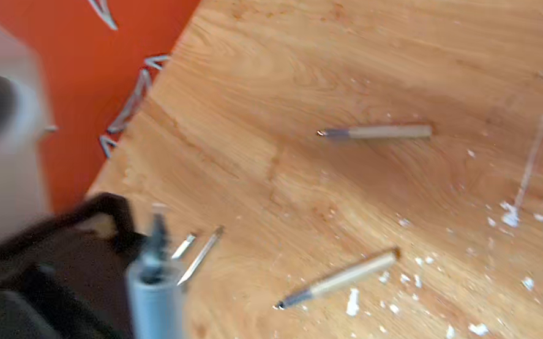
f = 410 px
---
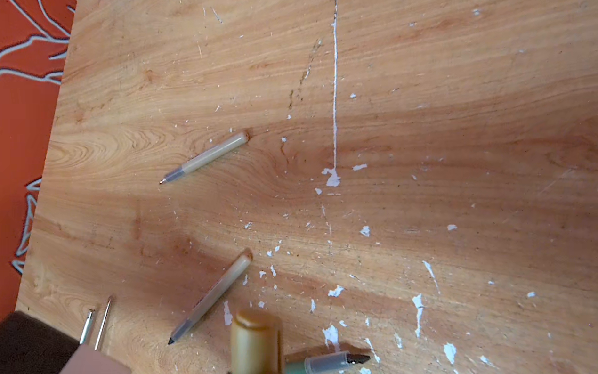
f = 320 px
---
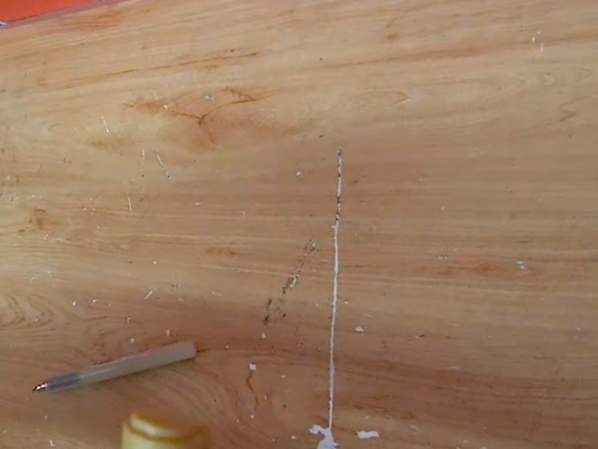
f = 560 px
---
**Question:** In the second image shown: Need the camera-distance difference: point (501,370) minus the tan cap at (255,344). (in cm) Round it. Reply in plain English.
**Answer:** The depth gap between the tan cap at (255,344) and the farther point (501,370) is 9 centimeters.

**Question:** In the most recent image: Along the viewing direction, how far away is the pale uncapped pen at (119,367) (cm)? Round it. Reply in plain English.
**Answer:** The picture puts the pale uncapped pen at (119,367) at a depth of 34 centimeters.

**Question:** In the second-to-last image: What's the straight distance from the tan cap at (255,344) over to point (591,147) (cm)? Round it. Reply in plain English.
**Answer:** From the tan cap at (255,344) to point (591,147) it is 19 centimeters.

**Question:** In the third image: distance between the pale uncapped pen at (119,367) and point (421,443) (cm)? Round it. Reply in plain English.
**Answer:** The distance of the pale uncapped pen at (119,367) from point (421,443) is about 18 centimeters.

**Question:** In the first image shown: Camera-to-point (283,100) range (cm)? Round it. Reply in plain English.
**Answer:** The estimated depth of point (283,100) from the camera is 48 centimeters.

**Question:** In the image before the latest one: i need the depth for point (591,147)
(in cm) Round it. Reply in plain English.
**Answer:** The estimated depth of point (591,147) from the camera is 18 centimeters.

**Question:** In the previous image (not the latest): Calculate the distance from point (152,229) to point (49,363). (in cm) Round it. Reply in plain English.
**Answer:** Measured point to point, point (152,229) and point (49,363) are 27 centimeters apart.

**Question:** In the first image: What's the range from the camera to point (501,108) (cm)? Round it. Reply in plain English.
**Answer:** In camera coordinates, point (501,108) has a depth of 30 centimeters.

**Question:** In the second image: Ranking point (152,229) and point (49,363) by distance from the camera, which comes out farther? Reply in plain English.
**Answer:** Of point (152,229) and point (49,363), the one sitting further away is point (152,229).

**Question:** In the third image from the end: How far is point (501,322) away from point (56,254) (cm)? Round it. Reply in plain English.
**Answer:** From point (501,322) to point (56,254) it is 25 centimeters.

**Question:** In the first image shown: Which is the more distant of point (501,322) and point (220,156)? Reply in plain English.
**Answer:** Seen from the camera, of point (501,322) and point (220,156) the further one is point (220,156).

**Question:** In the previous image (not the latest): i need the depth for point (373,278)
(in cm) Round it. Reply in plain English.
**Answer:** The depth of point (373,278) is 21 centimeters.

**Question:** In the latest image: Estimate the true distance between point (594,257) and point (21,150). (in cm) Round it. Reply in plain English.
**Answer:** The distance of point (594,257) from point (21,150) is about 45 centimeters.

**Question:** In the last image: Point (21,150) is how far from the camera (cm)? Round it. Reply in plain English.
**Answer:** Along the camera's viewing axis, point (21,150) is 50 centimeters out.

